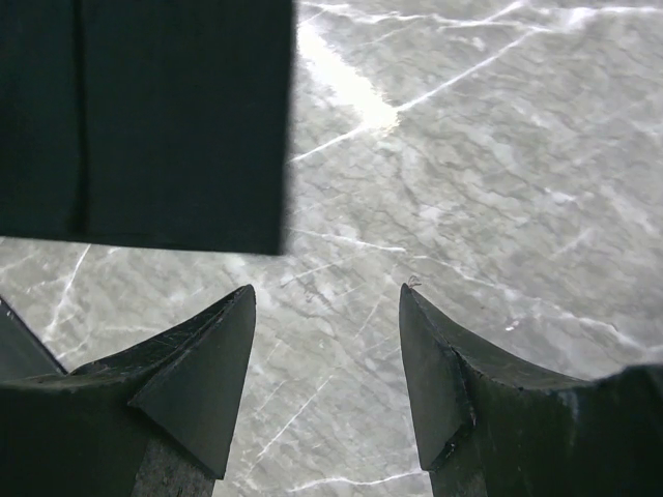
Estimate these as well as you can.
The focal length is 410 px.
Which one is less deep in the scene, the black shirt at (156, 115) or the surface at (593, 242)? the surface at (593, 242)
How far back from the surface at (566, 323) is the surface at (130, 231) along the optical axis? 5.5 cm
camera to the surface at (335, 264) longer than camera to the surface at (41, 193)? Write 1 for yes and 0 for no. 0
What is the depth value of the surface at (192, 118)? 28.6 cm
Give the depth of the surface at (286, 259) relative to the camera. 28.4 cm
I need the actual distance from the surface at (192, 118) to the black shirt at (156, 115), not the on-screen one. 2.8 cm
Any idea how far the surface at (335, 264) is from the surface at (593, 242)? 16.0 cm
